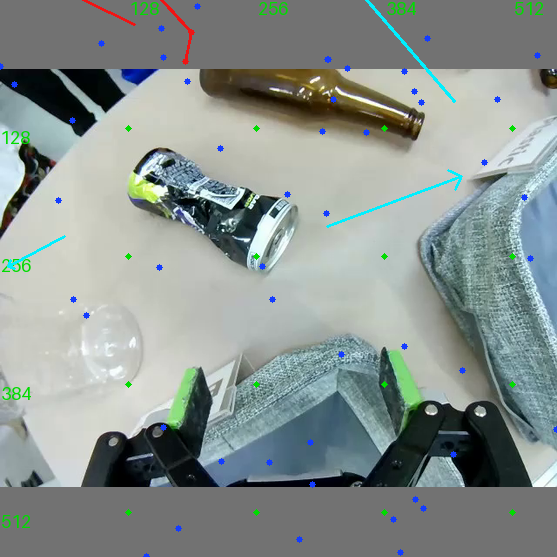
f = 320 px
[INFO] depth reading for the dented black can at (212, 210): 8 inches
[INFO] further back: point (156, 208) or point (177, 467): point (156, 208)
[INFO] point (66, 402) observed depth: 11 inches
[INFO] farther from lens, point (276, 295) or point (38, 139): point (38, 139)
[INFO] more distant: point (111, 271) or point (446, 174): point (111, 271)
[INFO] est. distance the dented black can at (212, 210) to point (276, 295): 3 inches
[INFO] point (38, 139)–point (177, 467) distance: 70 inches
